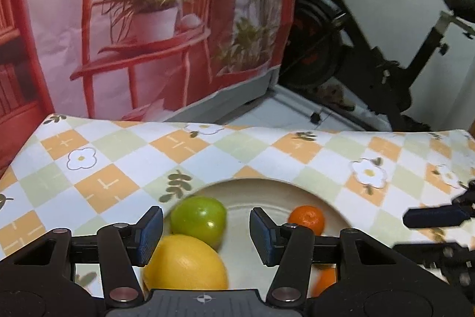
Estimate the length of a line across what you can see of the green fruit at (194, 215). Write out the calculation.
Real size ≈ 4.6 cm
Edge pixels: (174, 208), (225, 227)
Apparent size = sqrt((225 - 174)^2 + (227 - 208)^2) = 54 px
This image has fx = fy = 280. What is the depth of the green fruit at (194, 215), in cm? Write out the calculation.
Depth = focal length * real size / apparent size = 280 * 4.6 / 54 = 23.9 cm
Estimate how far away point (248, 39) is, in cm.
98.3
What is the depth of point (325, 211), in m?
0.25
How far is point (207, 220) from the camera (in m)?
0.22
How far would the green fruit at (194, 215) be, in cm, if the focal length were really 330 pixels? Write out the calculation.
Depth = focal length * real size / apparent size = 330 * 4.6 / 54 = 28.1 cm
